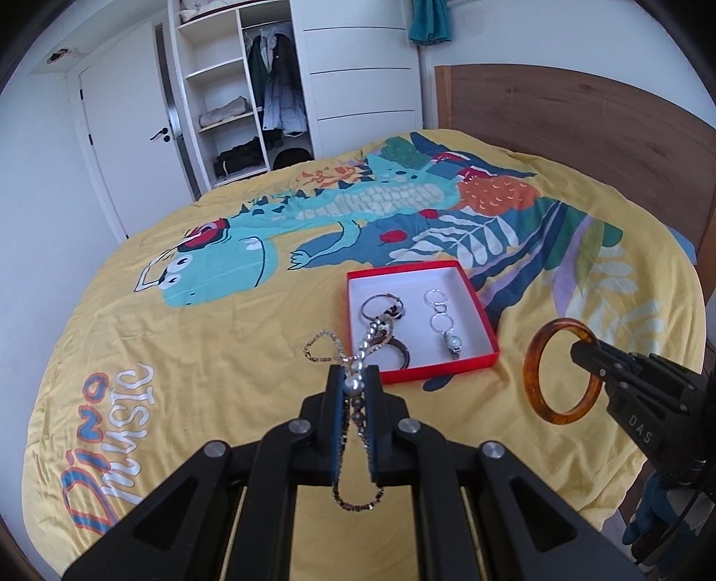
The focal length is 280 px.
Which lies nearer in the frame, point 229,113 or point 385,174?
point 385,174

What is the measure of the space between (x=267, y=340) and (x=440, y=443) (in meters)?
0.410

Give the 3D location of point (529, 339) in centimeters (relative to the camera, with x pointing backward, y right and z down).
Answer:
(-35.8, 26.8, 5.9)

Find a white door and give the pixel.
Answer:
(130, 125)

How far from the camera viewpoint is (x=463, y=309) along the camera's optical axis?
43.2 cm

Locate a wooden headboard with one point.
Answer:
(582,125)

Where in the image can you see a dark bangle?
(398,353)

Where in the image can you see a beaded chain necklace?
(320, 347)

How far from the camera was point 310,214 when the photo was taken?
75.3cm

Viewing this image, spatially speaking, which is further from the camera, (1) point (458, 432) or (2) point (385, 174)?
(2) point (385, 174)

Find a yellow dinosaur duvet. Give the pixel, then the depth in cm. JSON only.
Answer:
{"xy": [224, 358], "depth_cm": 42.0}

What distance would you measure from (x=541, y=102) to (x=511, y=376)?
1.042 metres

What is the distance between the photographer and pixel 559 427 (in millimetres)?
259

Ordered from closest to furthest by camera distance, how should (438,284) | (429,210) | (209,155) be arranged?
(438,284)
(429,210)
(209,155)

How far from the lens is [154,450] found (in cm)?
28.8

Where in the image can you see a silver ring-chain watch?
[441,322]

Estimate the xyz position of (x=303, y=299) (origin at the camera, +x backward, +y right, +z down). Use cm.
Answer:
(-49.6, -9.3, -0.3)

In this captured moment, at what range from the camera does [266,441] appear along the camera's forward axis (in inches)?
2.59

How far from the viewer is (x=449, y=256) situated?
0.521 m

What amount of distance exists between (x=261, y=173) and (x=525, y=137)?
4.684ft

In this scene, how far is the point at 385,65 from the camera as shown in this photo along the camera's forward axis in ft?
3.864

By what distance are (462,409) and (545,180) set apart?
644mm

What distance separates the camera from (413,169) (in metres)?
0.930
